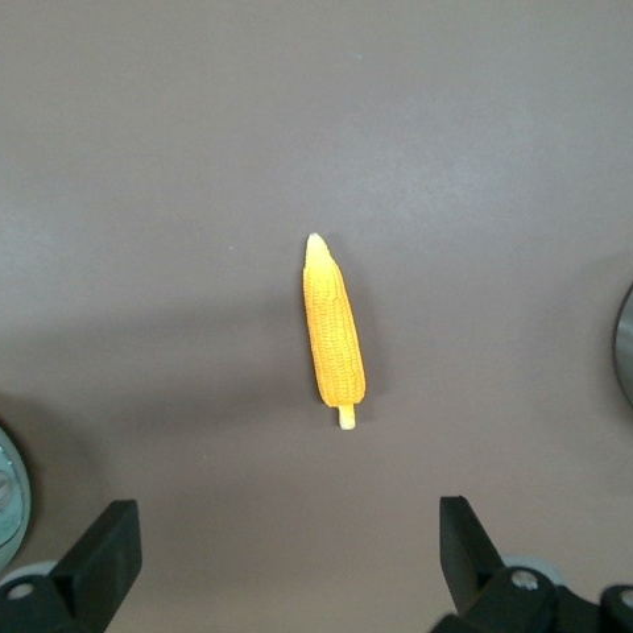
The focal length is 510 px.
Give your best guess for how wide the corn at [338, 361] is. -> 4.8 centimetres
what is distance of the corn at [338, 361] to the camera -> 52.6 centimetres
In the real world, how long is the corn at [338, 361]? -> 21.2 centimetres
